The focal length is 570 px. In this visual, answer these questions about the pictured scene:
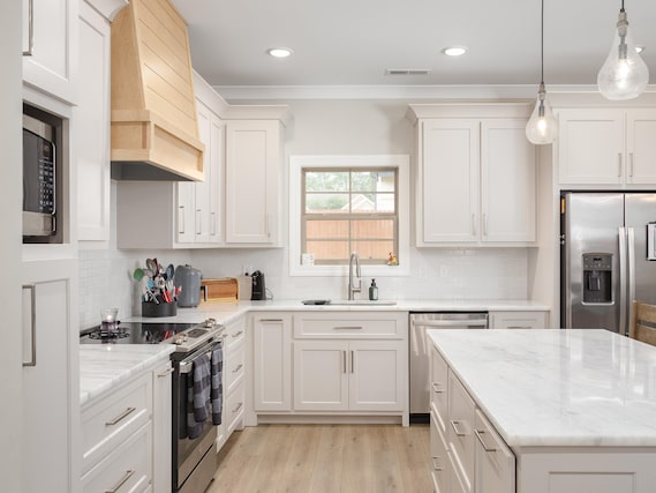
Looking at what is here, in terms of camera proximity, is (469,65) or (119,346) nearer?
(119,346)

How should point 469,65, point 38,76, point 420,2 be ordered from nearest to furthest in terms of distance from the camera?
point 38,76, point 420,2, point 469,65

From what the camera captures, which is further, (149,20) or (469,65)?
(469,65)

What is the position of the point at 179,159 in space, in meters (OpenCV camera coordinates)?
(-0.79, -0.46, 3.01)

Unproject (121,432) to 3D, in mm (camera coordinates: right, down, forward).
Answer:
(-733, 660, 2015)

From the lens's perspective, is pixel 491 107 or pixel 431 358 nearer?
pixel 431 358

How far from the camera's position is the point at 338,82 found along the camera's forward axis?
184 inches

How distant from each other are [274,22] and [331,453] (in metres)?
2.75

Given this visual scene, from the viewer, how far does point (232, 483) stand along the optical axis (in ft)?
10.7

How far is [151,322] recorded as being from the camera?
3.30 metres

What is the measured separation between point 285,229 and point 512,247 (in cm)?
190

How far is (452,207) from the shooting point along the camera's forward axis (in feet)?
14.8

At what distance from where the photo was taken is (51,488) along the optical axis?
1388 millimetres

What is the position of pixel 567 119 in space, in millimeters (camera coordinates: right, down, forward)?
(1778, -940, 4235)

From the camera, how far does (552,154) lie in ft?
13.9

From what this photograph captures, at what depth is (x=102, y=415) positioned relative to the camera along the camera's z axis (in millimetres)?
1858

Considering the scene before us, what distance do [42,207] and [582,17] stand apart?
126 inches

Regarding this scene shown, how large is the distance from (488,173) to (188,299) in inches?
98.2

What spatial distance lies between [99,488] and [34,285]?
0.91 meters

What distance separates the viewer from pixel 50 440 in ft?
4.49

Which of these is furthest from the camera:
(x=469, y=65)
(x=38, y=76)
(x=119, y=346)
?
(x=469, y=65)

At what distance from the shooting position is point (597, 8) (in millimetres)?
3229

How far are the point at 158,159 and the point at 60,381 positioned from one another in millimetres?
1450
